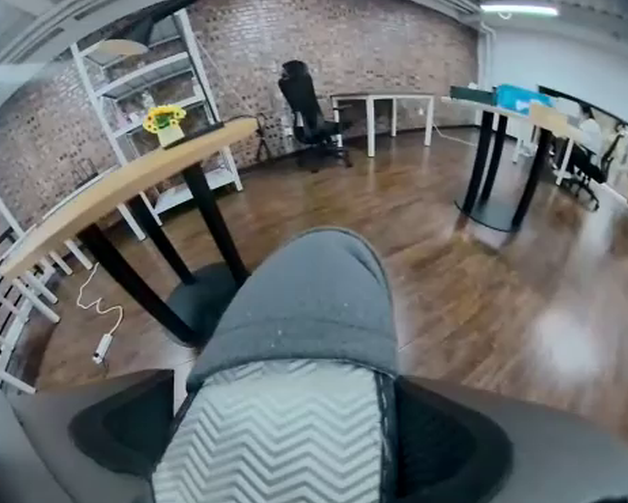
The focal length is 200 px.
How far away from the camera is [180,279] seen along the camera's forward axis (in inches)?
47.82

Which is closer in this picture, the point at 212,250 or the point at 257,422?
the point at 257,422

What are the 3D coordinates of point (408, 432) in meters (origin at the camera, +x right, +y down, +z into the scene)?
(0.041, 0.070, 0.061)

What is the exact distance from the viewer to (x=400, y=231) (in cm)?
136.1

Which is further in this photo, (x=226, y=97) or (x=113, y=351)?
(x=226, y=97)

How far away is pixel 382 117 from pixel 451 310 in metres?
3.51

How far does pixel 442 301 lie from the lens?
3.044 feet

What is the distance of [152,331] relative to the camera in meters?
0.90

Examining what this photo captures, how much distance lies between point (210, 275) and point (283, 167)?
75.25 inches

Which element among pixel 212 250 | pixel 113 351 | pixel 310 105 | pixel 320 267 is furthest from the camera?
pixel 310 105

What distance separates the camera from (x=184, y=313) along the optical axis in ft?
3.17

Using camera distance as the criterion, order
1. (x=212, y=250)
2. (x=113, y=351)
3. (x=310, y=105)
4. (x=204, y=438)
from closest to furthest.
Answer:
(x=204, y=438)
(x=113, y=351)
(x=212, y=250)
(x=310, y=105)

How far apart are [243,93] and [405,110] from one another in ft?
9.27

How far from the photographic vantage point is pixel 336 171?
228.2 cm

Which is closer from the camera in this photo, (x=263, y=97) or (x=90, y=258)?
(x=90, y=258)

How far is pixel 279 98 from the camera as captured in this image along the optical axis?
245.1cm

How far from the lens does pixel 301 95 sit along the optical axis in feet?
6.03

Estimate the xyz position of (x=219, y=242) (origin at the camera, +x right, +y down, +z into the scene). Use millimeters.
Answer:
(-430, -48, 879)

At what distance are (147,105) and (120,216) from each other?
163.2 cm

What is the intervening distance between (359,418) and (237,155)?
9.928 feet

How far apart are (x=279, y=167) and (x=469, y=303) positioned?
2.52 meters

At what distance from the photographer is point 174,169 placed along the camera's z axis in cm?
31.3

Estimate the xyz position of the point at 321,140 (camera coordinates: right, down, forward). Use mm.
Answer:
(110, -1270, 2266)
